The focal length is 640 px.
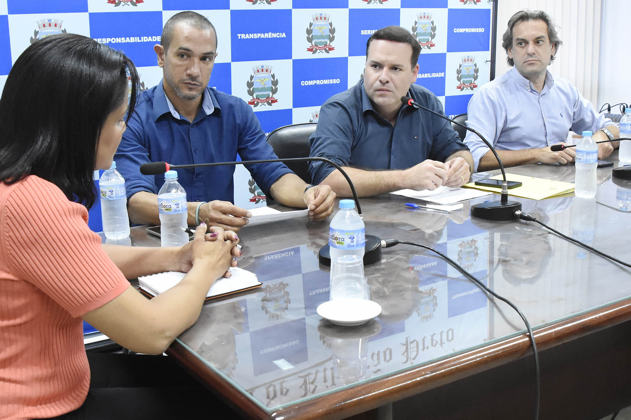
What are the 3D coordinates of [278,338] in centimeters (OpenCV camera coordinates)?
(-6, 21, 102)

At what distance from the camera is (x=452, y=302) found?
1.15 metres

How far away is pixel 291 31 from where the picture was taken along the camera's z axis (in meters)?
3.38

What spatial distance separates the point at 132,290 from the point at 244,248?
0.53 m

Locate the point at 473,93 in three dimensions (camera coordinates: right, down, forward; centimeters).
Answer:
(100, -75, 413)

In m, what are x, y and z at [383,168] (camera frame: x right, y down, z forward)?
(0.27, -0.17, 2.55)

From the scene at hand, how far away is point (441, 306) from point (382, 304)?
10cm

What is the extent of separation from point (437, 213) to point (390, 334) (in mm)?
881

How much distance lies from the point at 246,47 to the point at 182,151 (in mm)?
1167

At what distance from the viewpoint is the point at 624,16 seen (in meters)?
4.57

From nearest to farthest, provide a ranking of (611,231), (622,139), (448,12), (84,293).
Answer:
1. (84,293)
2. (611,231)
3. (622,139)
4. (448,12)

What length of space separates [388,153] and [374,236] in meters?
1.09

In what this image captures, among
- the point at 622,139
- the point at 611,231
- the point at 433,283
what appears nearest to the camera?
the point at 433,283

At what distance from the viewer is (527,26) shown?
3057 mm

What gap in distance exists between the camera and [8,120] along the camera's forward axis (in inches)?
42.2

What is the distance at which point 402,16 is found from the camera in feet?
12.2

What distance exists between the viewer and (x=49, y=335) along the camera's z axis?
1056 mm

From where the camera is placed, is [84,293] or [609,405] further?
[609,405]

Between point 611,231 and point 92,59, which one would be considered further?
point 611,231

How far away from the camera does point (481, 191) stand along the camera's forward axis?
2100 millimetres

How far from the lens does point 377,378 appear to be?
2.91 ft

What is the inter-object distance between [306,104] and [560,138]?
131 cm
